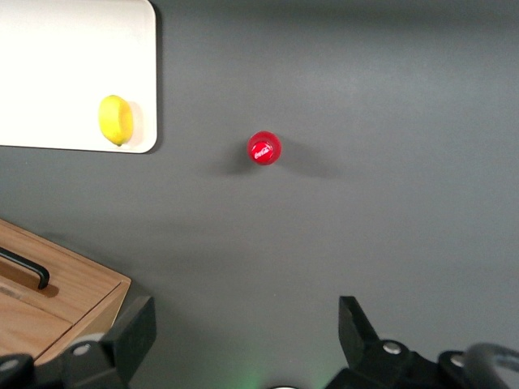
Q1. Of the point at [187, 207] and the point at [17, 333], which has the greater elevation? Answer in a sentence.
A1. It's the point at [17, 333].

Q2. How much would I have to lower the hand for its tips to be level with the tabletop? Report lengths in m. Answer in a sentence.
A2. The drop is 0.436 meters.

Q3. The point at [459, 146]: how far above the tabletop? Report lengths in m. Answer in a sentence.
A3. Its height is 0.000 meters.

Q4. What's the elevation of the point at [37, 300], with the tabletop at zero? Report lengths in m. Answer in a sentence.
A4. Its height is 0.134 meters.

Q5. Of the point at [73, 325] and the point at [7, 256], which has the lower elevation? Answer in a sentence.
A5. The point at [7, 256] is lower.

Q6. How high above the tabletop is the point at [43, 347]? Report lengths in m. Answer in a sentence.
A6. It's 0.197 meters up.

